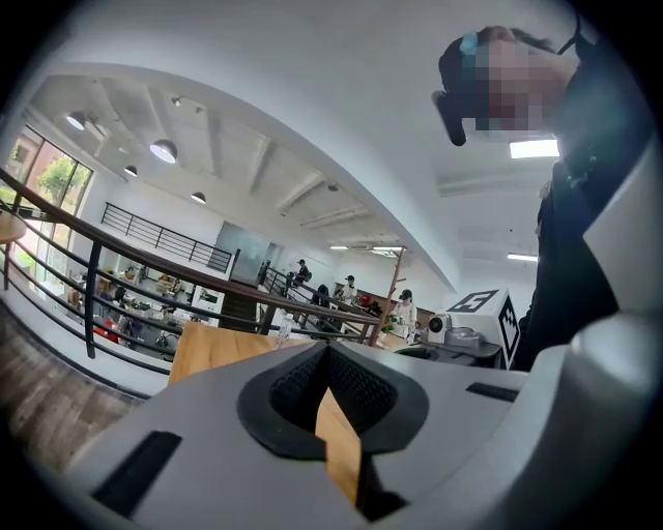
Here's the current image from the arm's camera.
depth to pixel (445,256) (cm) = 274
depth to pixel (229,160) (cm) = 373
depth to pixel (439,167) (cm) = 199
depth to pixel (184,272) (cm) = 73
